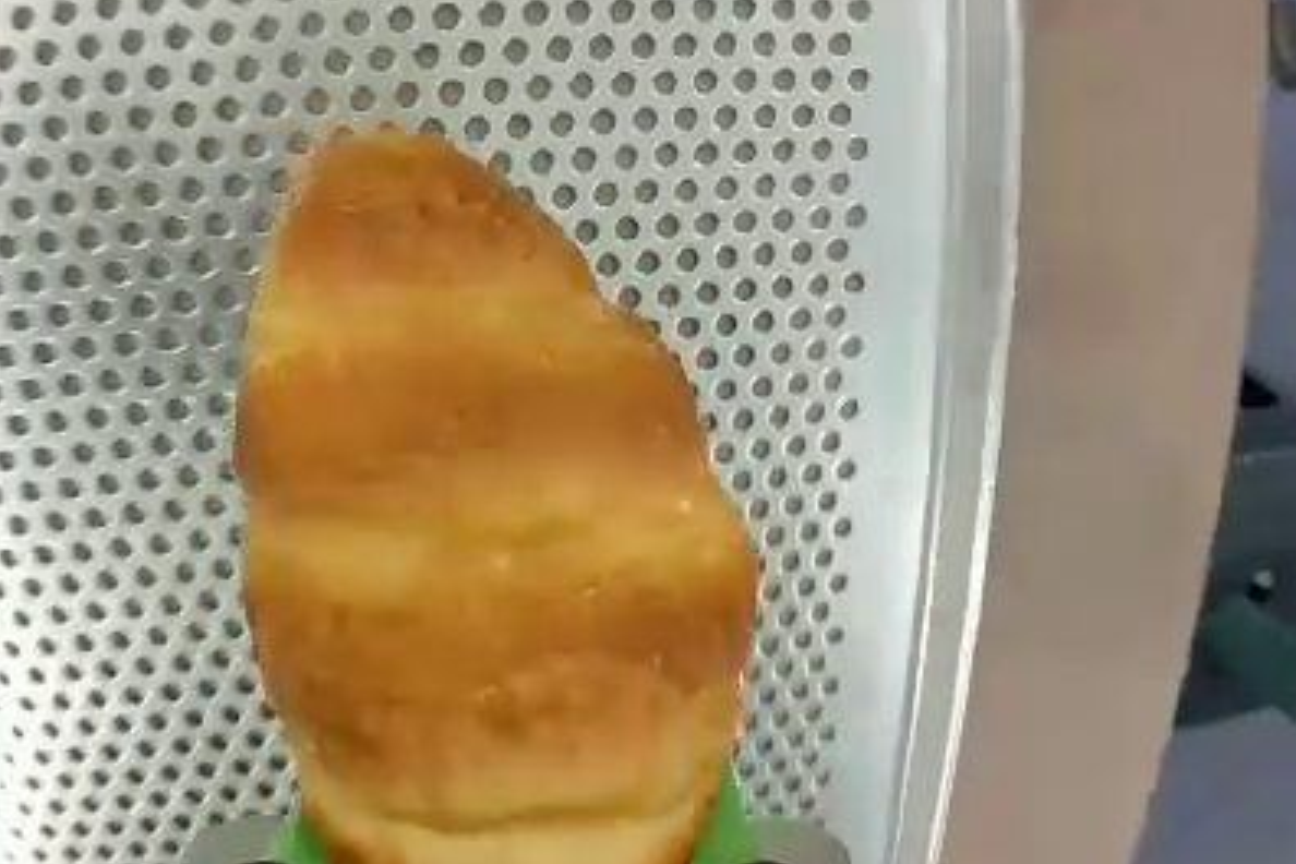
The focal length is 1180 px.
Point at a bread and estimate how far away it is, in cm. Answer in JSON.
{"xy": [499, 574], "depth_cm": 10.0}
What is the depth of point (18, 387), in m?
0.216
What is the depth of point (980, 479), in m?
0.245
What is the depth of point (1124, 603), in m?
0.278
